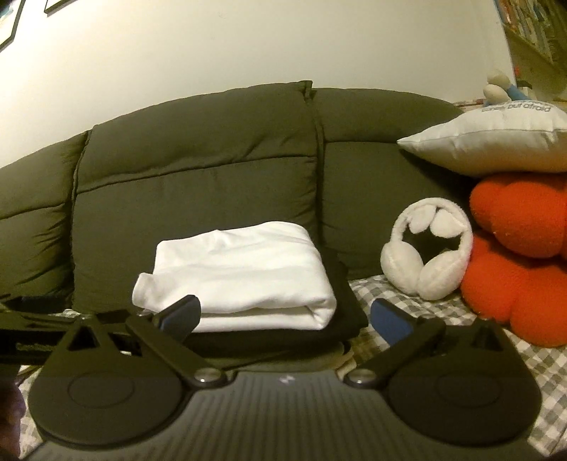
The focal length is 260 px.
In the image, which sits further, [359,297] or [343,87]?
[343,87]

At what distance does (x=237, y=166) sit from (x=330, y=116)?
23.4 centimetres

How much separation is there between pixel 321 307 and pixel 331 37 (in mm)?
770

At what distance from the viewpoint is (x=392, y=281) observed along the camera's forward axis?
413 millimetres

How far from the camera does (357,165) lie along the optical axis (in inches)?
19.94

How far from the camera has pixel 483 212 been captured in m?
0.333

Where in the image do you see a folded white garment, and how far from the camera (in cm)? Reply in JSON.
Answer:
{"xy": [241, 273], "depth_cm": 23.8}

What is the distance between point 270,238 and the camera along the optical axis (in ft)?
1.024

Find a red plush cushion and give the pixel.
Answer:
[516, 259]

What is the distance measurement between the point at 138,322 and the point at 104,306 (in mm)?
483

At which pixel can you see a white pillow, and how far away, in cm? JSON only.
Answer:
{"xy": [496, 142], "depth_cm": 26.7}

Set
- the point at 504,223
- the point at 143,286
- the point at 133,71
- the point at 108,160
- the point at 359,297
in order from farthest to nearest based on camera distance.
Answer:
the point at 133,71 → the point at 108,160 → the point at 359,297 → the point at 504,223 → the point at 143,286

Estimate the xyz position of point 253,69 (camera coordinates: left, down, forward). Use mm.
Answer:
(88, -468, 629)

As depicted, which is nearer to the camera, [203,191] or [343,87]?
[203,191]

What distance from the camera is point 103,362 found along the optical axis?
52mm

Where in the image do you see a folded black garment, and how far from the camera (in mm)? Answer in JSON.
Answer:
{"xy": [284, 337], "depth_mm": 213}

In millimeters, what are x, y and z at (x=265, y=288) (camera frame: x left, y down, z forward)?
(16, 41, 210)

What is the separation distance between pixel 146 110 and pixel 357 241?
0.563 metres

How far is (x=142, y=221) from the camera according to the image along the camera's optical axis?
0.447 meters

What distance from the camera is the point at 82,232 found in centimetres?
47.1

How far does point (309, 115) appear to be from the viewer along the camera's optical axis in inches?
20.15
